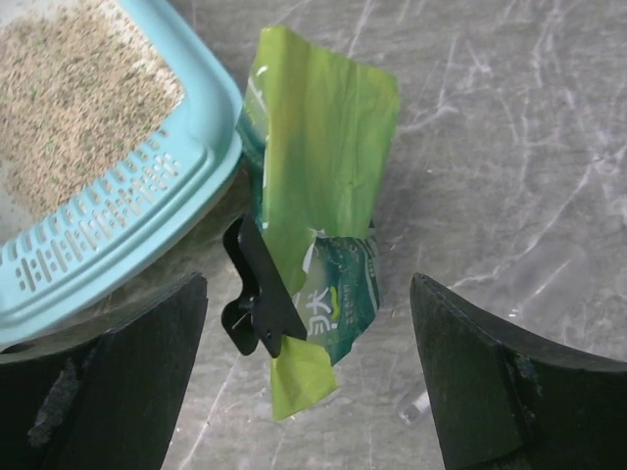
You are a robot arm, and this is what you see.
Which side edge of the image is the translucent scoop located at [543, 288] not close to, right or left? left
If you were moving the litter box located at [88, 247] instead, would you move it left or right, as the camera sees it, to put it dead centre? right
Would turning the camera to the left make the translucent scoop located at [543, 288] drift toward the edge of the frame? yes
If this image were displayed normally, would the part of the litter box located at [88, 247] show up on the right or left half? left
